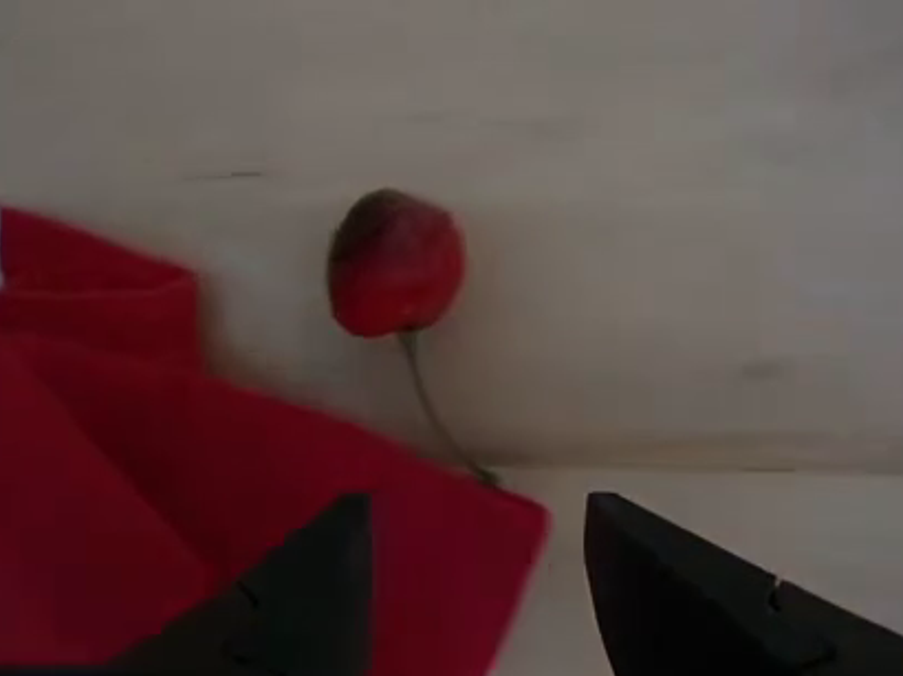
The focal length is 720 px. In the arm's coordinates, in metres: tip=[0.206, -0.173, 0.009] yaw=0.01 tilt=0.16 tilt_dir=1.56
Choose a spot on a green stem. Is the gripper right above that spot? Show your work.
Green stem: at (474, 465)
Where the gripper would land: (466, 480)
Gap right in the image ~ 0.002 m
Gap up in the image ~ 0.002 m
Image right, in the arm's axes = (cos(yaw), sin(yaw)) = (cos(0.01), sin(0.01)) = (1.000, 0.010)
Image up, in the arm's axes = (-sin(yaw), cos(yaw)) = (-0.010, 1.000)
Move = gap right * image right + gap up * image up = 0.002 * (1.000, 0.010) + 0.002 * (-0.010, 1.000) = (0.002, 0.002) m
Goal = tip + move = (0.206, -0.173) + (0.002, 0.002) = (0.208, -0.171) m
Distance to move = sqrt(0.002**2 + 0.002**2) = 0.003 m
Lined up (within 0.02 m)? 0.003 < 0.02, so yes
